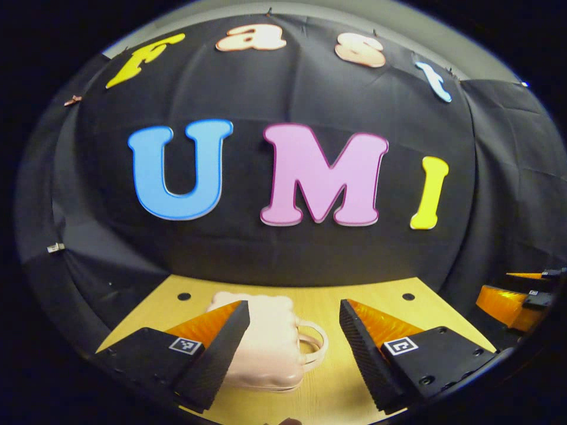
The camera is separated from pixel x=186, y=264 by 0.57 metres.
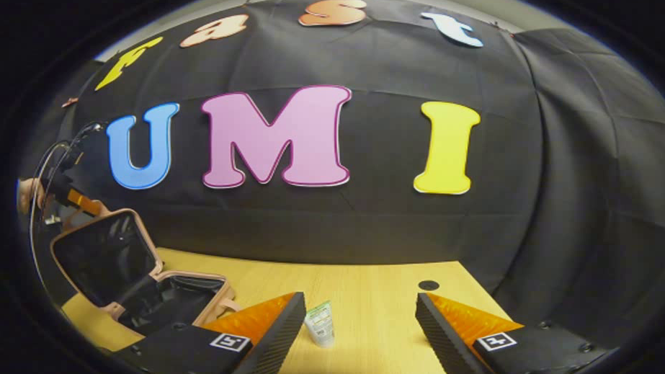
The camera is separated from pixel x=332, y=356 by 0.30 metres.
